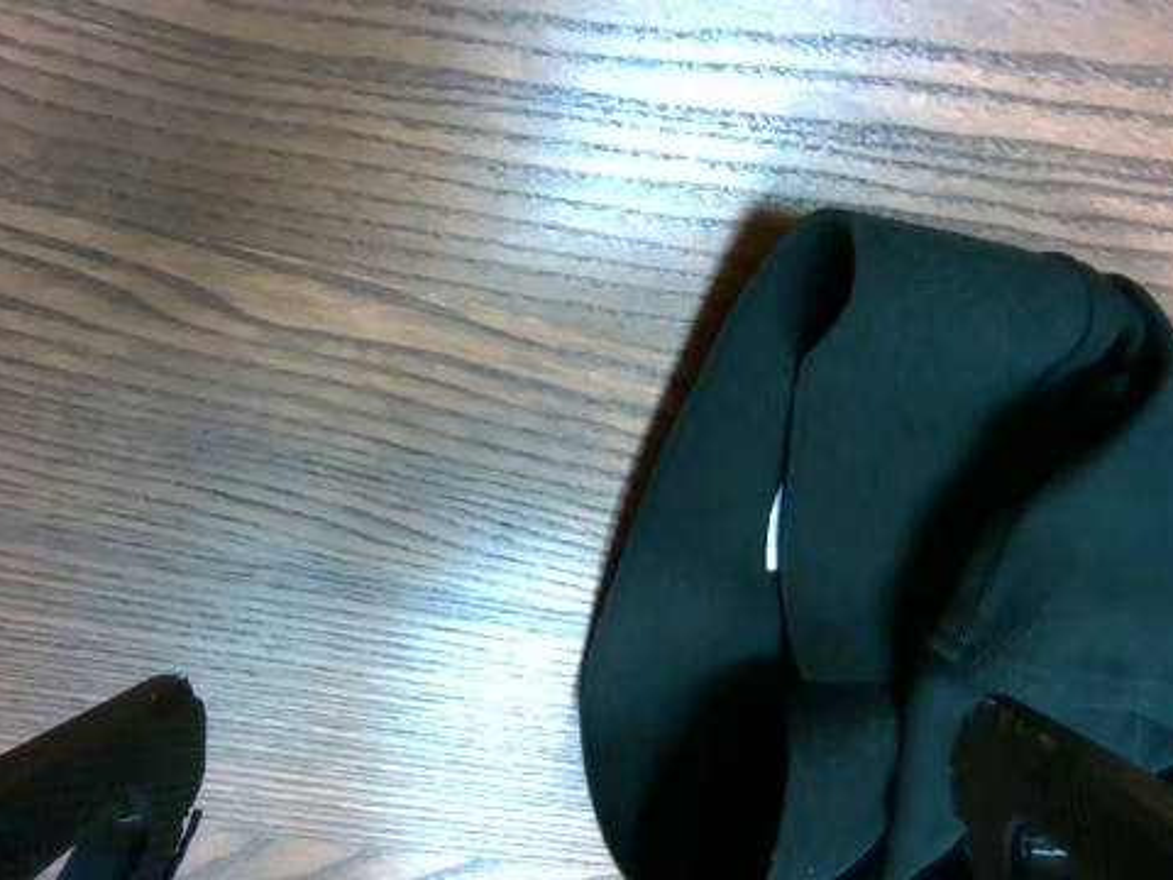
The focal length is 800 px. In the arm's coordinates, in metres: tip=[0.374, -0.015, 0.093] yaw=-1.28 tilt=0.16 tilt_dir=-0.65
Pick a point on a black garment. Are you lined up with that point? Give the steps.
Black garment: pixel (1074, 529)
Spot straight below the gripper: (525, 434)
Error right in the image ≈ 0.125 m
Error up in the image ≈ -0.018 m
Image right, in the arm's axes = (cos(yaw), sin(yaw)) = (cos(-1.28), sin(-1.28)) = (0.287, -0.958)
Image up, in the arm's axes = (-sin(yaw), cos(yaw)) = (0.958, 0.287)
Move = error right * image right + error up * image up = 0.125 * (0.287, -0.958) + (-0.018) * (0.958, 0.287) = (0.019, -0.125) m
Goal = tip + move = (0.374, -0.015) + (0.019, -0.125) = (0.393, -0.140) m
Length of the move = sqrt(0.019^2 + (-0.125)^2) = 0.126 m
Lined up (within 0.02 m)? 0.126 >= 0.02, so no
